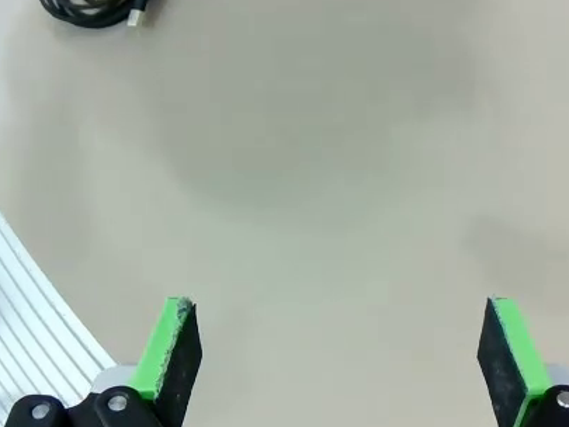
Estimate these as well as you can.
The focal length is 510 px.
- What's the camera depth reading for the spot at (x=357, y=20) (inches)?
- roughly 12.0 inches
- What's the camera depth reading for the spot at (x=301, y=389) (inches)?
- roughly 12.4 inches
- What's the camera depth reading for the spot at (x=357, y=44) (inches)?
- roughly 12.0 inches
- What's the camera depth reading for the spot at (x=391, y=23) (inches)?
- roughly 11.7 inches
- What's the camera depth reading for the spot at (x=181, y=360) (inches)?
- roughly 4.8 inches
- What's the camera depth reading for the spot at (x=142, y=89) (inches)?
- roughly 14.2 inches
